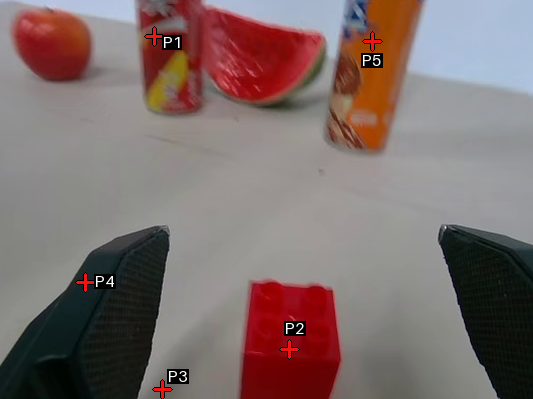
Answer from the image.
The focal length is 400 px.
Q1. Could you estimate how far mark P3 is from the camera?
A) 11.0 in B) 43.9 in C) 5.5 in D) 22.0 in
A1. C

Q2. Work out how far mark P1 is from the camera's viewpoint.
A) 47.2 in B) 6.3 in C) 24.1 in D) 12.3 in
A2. D

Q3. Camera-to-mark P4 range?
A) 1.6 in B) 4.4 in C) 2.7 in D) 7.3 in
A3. C

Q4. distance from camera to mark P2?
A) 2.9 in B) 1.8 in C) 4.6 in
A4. C

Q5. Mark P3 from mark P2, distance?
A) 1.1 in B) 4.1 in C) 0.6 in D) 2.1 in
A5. D

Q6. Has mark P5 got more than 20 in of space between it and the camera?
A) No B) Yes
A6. A

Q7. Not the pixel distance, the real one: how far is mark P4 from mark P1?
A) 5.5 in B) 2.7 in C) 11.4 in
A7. C

